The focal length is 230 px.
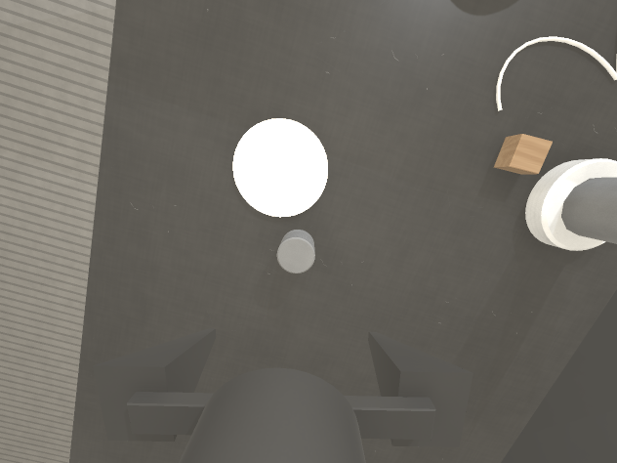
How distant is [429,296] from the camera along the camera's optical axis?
267 mm

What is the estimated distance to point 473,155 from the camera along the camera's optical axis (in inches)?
9.11

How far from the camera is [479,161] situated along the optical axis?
0.233 metres

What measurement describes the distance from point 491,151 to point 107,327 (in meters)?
0.466

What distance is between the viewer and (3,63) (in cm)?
103.2

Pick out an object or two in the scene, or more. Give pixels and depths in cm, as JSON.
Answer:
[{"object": "coaster", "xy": [280, 167], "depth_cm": 23.1}, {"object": "cylinder", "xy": [296, 251], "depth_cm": 21.7}, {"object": "block", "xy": [522, 153], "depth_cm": 21.2}]

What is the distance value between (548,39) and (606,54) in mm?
59

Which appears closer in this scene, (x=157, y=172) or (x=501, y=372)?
(x=157, y=172)

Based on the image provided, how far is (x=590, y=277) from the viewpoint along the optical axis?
10.26 inches

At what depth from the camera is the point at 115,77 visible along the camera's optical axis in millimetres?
217

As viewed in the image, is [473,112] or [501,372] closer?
[473,112]

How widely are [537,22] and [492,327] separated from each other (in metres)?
0.308

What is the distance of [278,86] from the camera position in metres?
0.218

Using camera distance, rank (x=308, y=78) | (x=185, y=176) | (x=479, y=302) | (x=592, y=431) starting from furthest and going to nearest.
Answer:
1. (x=592, y=431)
2. (x=479, y=302)
3. (x=185, y=176)
4. (x=308, y=78)

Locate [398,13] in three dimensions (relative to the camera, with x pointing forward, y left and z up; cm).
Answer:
(20.4, -7.9, 19.3)

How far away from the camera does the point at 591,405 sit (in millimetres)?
491

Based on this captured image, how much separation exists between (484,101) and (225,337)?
0.372 metres

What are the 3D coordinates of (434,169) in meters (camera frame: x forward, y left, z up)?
(0.234, -0.127, 0.063)
